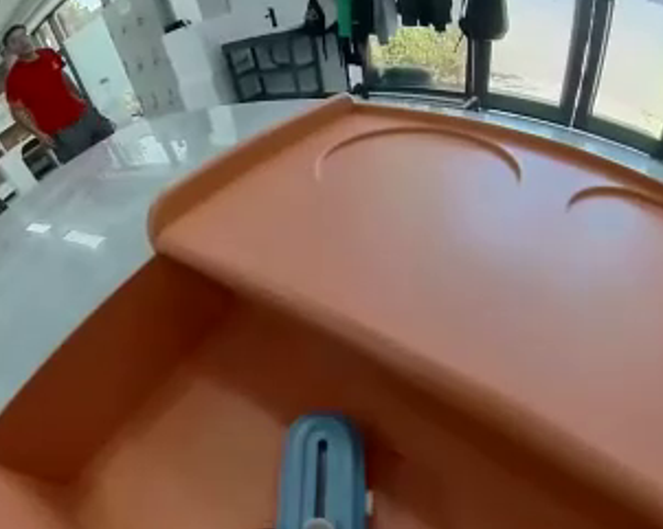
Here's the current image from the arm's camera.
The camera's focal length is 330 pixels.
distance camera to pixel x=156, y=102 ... 3.33 m
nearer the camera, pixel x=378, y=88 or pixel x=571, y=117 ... Pixel x=571, y=117
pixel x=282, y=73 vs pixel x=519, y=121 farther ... Pixel x=282, y=73
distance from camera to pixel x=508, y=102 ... 2.50 m
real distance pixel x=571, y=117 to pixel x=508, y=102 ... 0.49 m
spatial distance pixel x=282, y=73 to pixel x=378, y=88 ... 0.83 m
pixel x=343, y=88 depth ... 2.80 m
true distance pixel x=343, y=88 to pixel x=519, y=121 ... 1.38 m
